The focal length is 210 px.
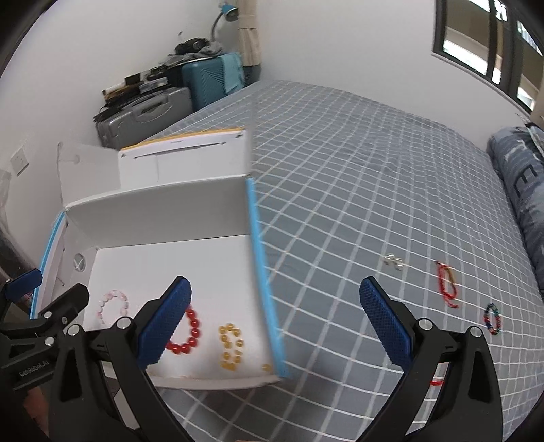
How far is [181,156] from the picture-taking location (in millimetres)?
440

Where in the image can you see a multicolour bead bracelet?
[493, 318]

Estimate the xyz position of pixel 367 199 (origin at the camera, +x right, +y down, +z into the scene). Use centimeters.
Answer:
(19.9, -4.8, 43.5)

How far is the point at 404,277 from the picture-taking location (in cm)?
29.4

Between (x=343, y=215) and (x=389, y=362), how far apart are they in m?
0.276

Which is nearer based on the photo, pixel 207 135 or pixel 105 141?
pixel 207 135

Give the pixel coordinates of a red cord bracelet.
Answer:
[447, 284]

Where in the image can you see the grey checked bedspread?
[340,190]

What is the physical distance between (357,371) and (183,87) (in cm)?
113.6

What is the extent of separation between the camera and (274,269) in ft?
0.996

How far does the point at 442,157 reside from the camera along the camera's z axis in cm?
61.9

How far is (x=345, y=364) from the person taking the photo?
20.9 cm

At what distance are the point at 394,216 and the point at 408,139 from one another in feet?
1.689

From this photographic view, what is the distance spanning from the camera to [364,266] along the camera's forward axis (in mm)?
311

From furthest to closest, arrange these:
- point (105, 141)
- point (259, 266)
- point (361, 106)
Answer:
point (361, 106) > point (105, 141) > point (259, 266)

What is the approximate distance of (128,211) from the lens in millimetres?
256

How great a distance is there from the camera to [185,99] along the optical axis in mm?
787

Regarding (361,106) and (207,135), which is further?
(361,106)

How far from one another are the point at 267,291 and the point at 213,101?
1.058 metres

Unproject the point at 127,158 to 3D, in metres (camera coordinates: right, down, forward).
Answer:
(-0.378, -0.158, 0.411)

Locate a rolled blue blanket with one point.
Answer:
(524, 190)
